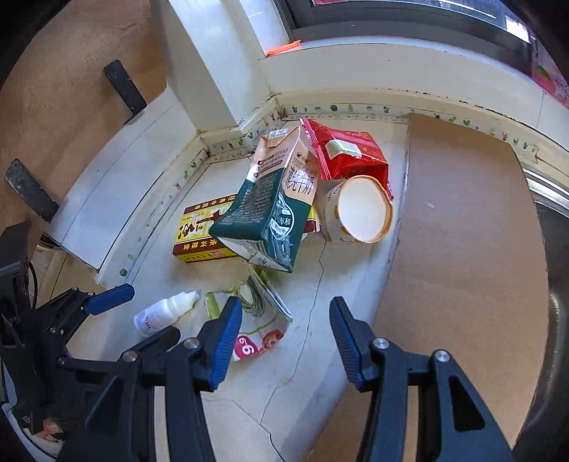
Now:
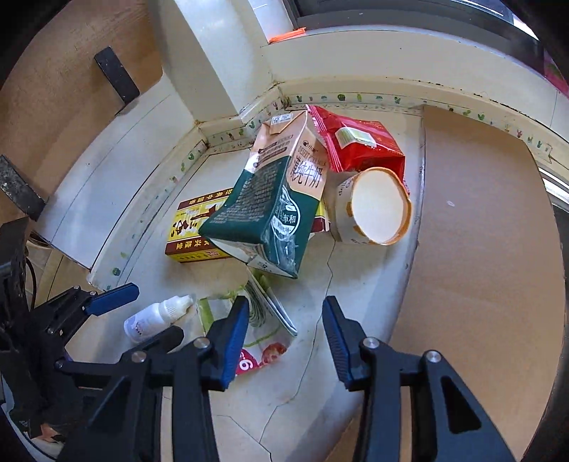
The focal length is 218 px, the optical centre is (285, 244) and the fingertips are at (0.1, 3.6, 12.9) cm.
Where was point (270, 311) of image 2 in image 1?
[269, 301]
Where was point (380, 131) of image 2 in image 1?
[367, 141]
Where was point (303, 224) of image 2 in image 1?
[297, 226]
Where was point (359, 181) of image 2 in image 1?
[344, 188]
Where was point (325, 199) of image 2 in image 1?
[316, 204]
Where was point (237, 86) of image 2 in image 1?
[236, 98]
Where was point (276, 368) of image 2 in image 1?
[274, 352]
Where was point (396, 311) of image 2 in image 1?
[379, 301]
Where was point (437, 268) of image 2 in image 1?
[418, 263]
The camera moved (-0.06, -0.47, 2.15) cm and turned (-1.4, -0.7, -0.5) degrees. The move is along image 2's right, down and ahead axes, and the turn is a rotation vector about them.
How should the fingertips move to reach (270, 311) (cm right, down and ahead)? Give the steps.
In image 1: (269, 301)
Lens distortion: small
Without the rotation = (269, 301) rotated by (1.4, 0.7, 0.5) degrees = (271, 295)
Parallax in y = 295 - 311 = -16 px
Pixels from centre = 295 - 244 = 51 px
Depth = (focal length * move down - pixels from centre * move ahead) / parallax = (218 * (-0.47) - 51 * 2.15) / (-16) = (-102.46 - 109.65) / (-16) = -212.11 / (-16) = 13.3 cm
Right of the camera = (x - centre x) * depth / focal length = (270 - 285) * 13.3 / 218 = -0.9 cm
Down from the camera = (y - centre y) * depth / focal length = (311 - 244) * 13.3 / 218 = 4.1 cm
From the fingertips = (right, down, depth) - fingertips = (-0.9, 4.1, 13.3) - (0.1, 3.6, 12.9) = (-1.0, 0.5, 0.4) cm
Between the fingers? yes
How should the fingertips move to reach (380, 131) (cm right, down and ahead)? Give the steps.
In image 1: (367, 141)
Lens distortion: too large to triangulate
Estimated depth ≈ 15.5 cm
Right of the camera ≈ 8.1 cm
Down from the camera ≈ -9.6 cm
From the fingertips = (right, down, depth) - fingertips = (8.1, -9.6, 15.5) - (0.1, 3.6, 12.9) = (8.0, -13.2, 2.6) cm
Between the fingers? no
